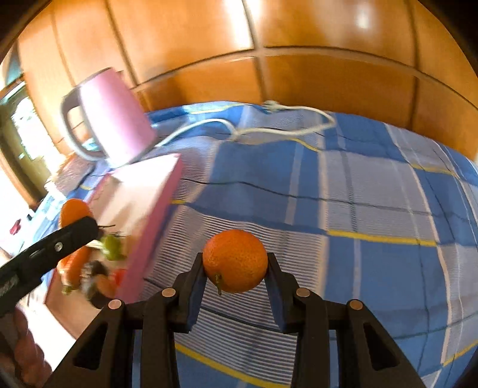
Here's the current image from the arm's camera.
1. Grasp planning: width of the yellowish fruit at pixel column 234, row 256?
around 1.5 in
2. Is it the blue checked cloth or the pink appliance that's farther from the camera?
the pink appliance
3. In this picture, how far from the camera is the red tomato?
around 6.0 in
